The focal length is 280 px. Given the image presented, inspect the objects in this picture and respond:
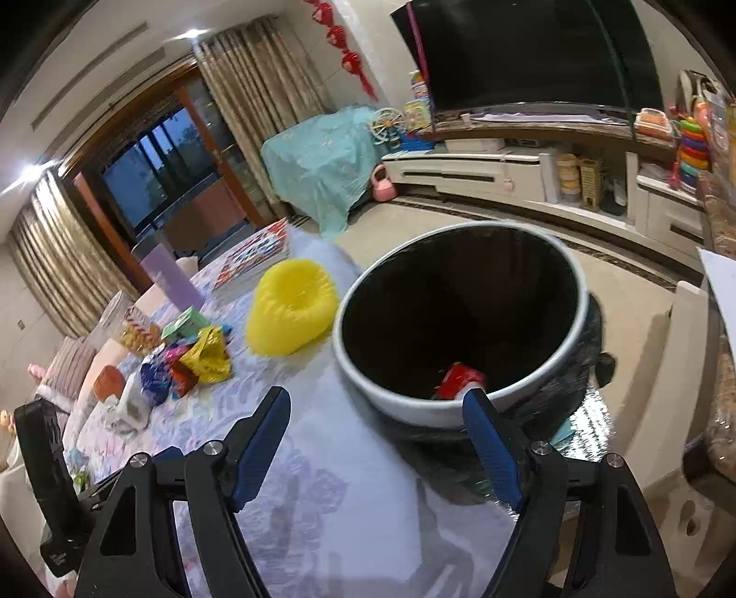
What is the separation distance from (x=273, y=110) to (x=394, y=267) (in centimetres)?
272.5

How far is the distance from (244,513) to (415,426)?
150mm

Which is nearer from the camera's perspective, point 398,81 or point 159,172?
point 398,81

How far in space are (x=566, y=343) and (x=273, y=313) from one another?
19.6 centimetres

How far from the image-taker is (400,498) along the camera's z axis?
0.472 feet

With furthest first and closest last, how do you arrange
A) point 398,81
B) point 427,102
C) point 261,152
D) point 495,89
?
point 261,152 > point 398,81 > point 427,102 > point 495,89

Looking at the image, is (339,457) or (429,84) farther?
(429,84)

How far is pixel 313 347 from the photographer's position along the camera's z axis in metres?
0.248

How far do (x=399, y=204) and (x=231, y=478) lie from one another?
1917mm

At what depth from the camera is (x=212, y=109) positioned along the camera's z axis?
6.181ft

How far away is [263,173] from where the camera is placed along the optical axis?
224.4 centimetres

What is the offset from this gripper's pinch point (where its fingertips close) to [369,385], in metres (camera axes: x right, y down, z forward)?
(-0.004, 0.006, 0.042)

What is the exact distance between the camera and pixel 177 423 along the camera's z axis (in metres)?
0.268

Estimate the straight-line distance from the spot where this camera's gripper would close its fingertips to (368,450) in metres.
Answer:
0.064

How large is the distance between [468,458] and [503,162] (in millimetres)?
1209

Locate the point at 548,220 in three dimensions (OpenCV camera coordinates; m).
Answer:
(0.746, -0.408, 1.002)

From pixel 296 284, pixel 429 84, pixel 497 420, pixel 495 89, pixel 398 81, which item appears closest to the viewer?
pixel 497 420

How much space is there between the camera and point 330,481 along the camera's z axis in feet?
0.518

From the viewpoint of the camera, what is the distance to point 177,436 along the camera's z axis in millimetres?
252

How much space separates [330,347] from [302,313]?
42mm

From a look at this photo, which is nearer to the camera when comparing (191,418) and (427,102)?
(191,418)

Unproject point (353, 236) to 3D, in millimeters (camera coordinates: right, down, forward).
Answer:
(-128, -492, 1708)

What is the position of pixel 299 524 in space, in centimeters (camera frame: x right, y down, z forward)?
(-4.9, 13.5, 14.3)

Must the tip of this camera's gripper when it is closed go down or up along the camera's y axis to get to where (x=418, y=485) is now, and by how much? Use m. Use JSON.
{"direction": "down", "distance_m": 0.073}

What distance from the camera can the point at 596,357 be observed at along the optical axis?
0.432ft

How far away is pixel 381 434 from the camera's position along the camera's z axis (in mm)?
179

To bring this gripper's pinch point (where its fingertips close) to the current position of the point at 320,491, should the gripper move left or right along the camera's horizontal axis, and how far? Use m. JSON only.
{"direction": "left", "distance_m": 0.035}
